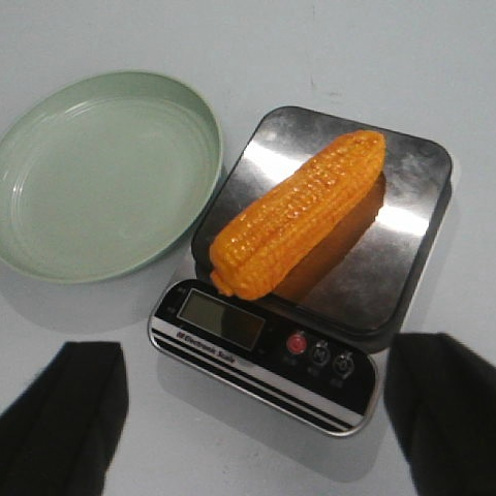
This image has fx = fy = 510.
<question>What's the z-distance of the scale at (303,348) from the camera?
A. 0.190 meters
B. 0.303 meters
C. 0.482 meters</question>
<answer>B. 0.303 meters</answer>
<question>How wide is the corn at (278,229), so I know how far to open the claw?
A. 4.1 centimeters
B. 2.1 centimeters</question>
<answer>A. 4.1 centimeters</answer>
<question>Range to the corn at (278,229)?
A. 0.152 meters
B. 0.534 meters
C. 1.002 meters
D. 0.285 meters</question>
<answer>D. 0.285 meters</answer>
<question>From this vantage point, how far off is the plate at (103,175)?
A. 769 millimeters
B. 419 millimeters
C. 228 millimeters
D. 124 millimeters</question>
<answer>B. 419 millimeters</answer>
